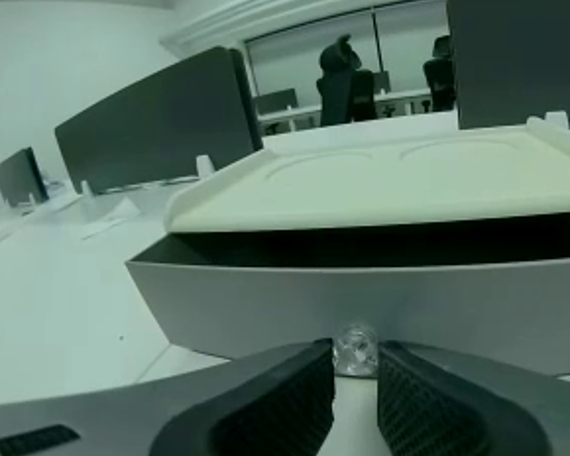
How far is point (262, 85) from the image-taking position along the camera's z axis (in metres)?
3.79

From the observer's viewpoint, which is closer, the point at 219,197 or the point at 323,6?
the point at 219,197

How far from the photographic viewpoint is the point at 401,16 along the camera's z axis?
8.605 ft

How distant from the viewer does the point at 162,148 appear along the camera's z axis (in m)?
0.67

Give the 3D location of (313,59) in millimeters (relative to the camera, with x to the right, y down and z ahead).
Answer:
(286, -2072, 3319)

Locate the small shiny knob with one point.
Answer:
(354, 352)

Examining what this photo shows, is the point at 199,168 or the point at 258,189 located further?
the point at 199,168

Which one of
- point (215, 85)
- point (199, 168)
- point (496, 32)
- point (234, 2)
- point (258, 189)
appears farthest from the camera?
point (234, 2)

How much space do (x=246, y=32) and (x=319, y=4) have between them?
1.07 metres

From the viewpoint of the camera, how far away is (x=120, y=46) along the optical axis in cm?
289.4

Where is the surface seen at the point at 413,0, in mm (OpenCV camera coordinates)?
(1310, -2503, 2484)

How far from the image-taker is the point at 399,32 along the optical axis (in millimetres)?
2723

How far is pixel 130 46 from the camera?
2.99 meters

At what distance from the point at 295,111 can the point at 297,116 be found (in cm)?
7.2

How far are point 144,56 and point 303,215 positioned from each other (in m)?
4.01

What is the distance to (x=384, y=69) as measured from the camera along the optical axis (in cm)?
300.5

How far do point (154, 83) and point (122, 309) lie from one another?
0.53m

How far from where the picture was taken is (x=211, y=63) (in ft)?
1.67
